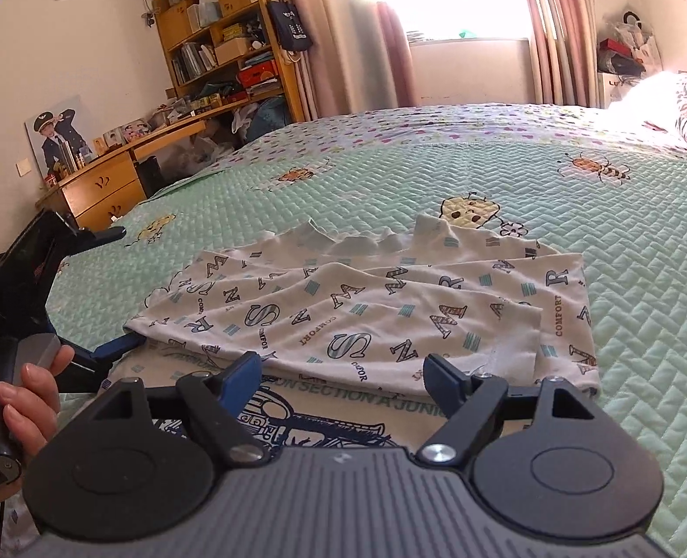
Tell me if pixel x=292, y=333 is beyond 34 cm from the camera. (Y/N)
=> N
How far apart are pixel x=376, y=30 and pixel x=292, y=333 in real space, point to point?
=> about 221 cm
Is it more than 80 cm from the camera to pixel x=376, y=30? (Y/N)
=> Y
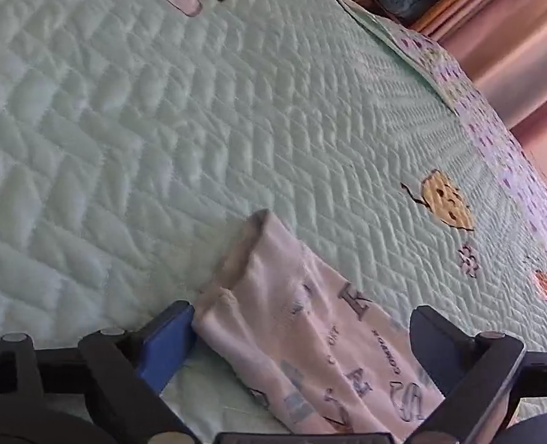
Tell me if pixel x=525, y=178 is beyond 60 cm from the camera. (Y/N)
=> Y
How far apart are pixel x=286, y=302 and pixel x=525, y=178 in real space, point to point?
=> about 106 cm
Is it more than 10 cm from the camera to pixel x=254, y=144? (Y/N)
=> Y
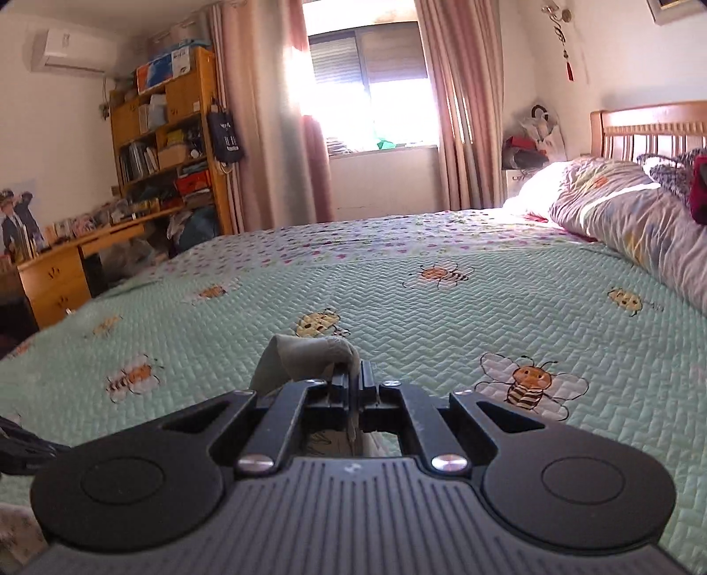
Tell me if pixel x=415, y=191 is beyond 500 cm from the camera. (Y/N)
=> N
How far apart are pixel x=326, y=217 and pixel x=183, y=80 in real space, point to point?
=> about 157 cm
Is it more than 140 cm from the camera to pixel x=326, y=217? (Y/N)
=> Y
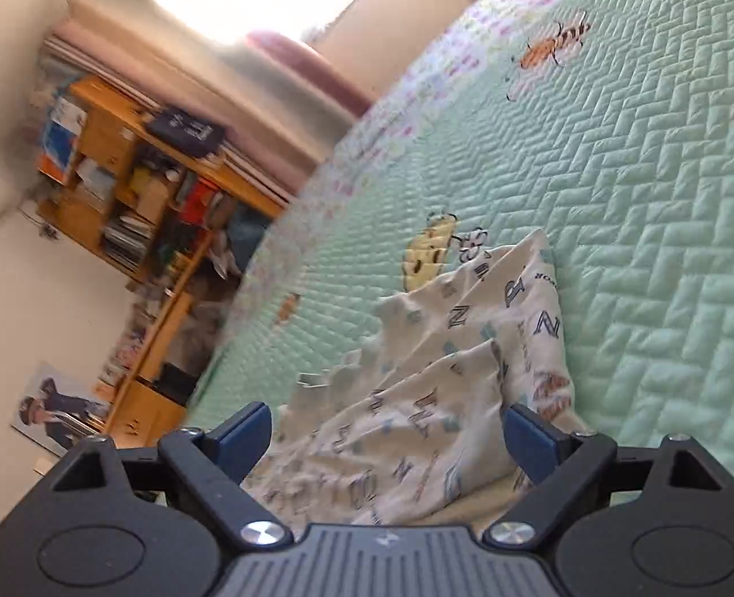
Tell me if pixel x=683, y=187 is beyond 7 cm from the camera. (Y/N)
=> Y
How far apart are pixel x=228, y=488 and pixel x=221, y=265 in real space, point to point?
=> about 239 cm
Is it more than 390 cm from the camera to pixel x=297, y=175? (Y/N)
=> N
